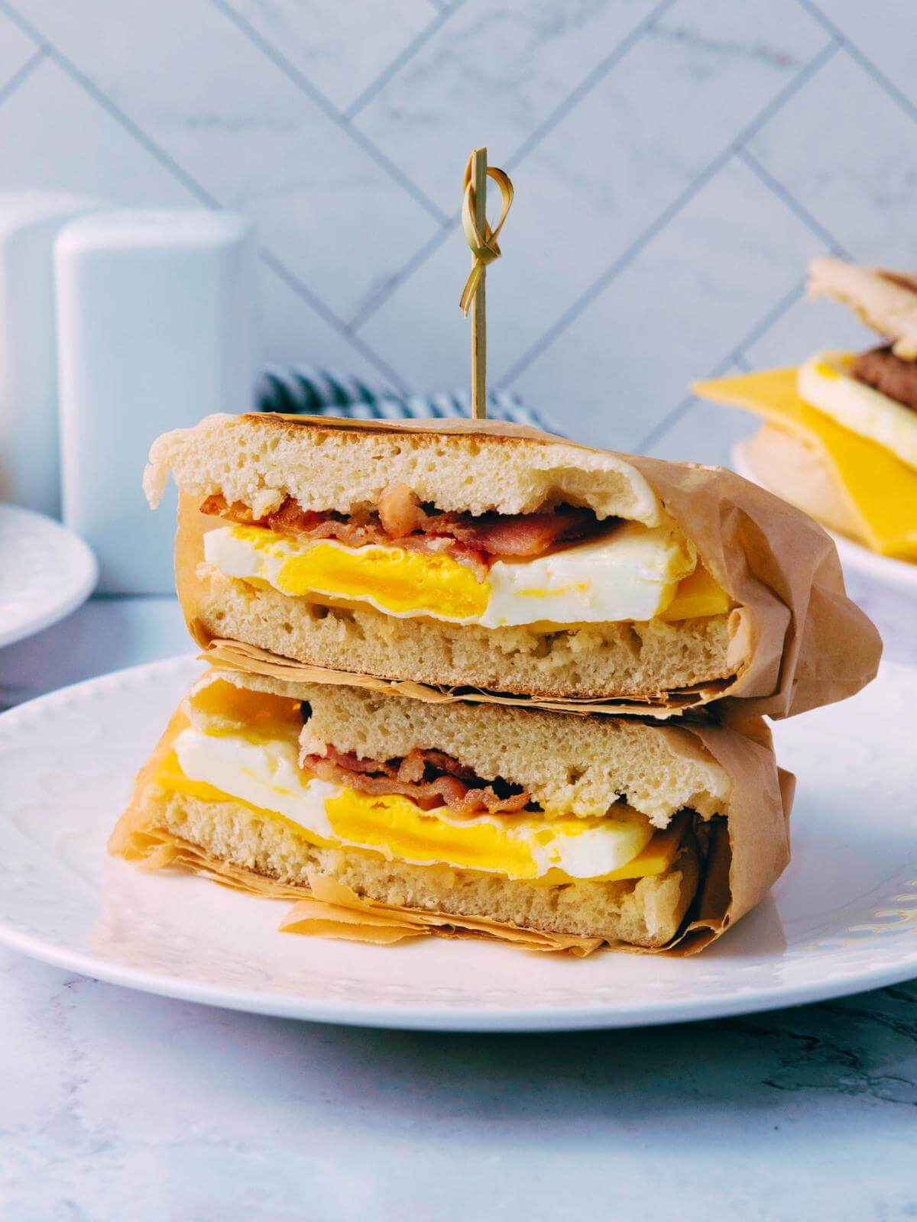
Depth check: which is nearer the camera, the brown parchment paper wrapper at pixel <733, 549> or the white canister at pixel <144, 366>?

The brown parchment paper wrapper.

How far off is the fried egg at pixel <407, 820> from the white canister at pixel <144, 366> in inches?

8.2 inches.

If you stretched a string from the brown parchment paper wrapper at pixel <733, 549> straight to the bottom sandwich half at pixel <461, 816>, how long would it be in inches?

2.4 inches.

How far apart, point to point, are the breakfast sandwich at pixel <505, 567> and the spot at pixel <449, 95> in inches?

15.8 inches.

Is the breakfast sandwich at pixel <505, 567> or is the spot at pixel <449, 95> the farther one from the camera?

The spot at pixel <449, 95>.

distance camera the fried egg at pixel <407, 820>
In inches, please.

14.3 inches.

